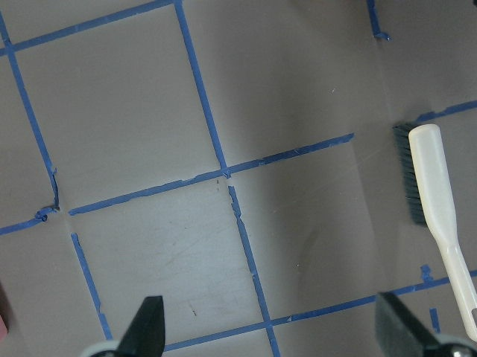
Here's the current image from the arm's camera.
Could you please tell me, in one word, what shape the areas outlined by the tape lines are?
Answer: Rectangular
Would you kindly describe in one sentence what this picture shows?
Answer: The picture shows a grey surface marked with a grid of blue lines, with a white-handled, dark-bristled brush lying on the right and dark gripper parts at the bottom edge.
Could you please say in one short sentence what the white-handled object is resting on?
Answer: The white-handled brush is resting on the grey surface.
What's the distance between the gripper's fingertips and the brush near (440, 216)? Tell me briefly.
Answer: Estimated at 361 millimeters.
